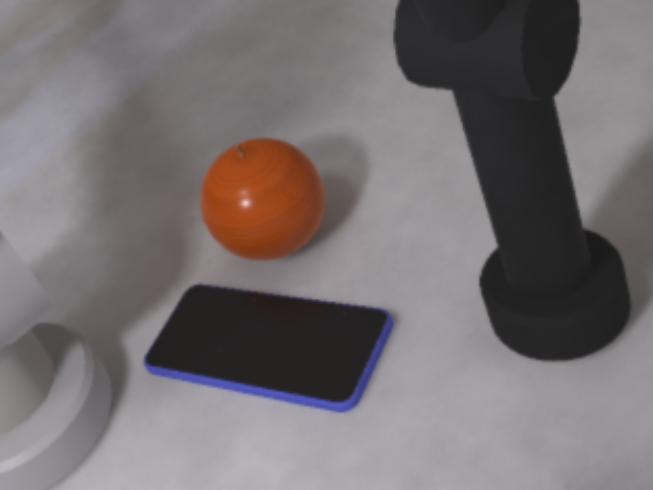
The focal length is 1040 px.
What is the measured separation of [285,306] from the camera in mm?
664

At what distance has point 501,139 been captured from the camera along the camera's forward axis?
49.8 centimetres

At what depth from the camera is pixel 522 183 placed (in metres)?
0.52

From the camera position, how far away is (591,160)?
689 millimetres

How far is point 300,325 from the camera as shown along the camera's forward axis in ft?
2.13

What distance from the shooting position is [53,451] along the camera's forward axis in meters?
0.61

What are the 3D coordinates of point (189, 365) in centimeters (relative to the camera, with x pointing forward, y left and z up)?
(65.2, 8.5, -7.5)

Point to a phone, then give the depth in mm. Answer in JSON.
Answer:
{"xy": [271, 346], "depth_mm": 643}

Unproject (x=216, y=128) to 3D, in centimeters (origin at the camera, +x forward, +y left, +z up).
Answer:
(84.3, 8.9, 9.4)

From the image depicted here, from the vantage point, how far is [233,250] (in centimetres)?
68.2

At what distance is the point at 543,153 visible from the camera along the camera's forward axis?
50.7 centimetres
